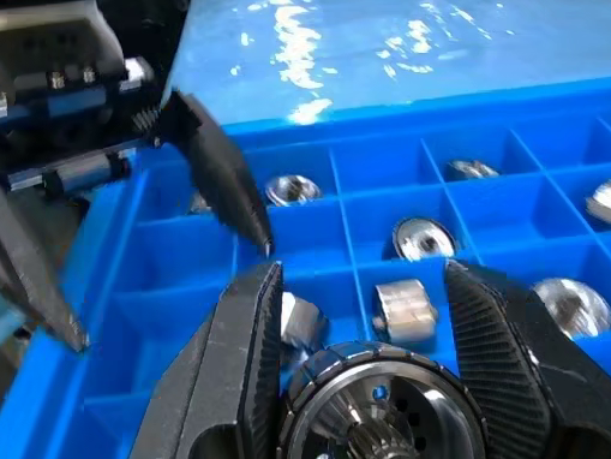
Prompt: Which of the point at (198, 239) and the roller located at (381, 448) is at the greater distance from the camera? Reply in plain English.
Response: The farther one is the point at (198, 239).

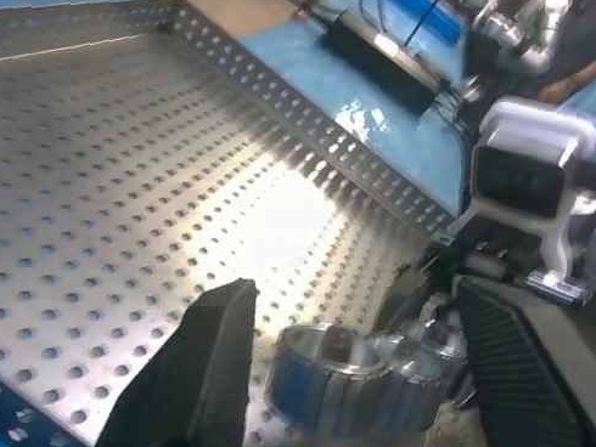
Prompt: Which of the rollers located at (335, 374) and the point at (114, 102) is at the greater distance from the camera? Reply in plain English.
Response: The farther one is the point at (114, 102).

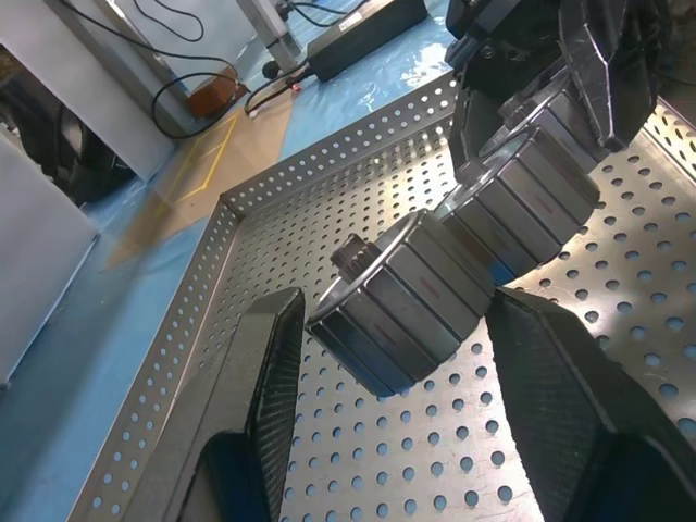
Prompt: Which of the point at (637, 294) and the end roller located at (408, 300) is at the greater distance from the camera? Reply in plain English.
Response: The farther one is the point at (637, 294).

